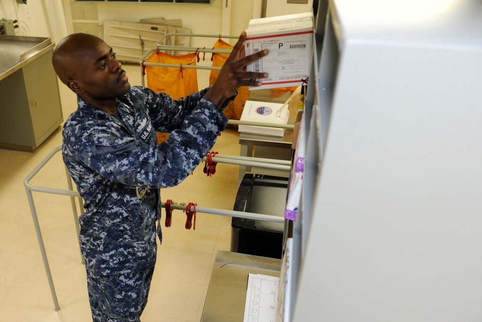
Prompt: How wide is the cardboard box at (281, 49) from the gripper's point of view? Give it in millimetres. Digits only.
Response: 262

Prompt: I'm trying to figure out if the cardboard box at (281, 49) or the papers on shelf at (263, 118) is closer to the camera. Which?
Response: cardboard box

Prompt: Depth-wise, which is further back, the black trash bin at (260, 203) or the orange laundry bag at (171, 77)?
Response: orange laundry bag

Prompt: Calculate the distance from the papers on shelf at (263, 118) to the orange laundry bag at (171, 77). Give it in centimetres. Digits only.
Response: 102.2

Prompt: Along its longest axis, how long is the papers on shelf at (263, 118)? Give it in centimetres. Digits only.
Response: 32.1

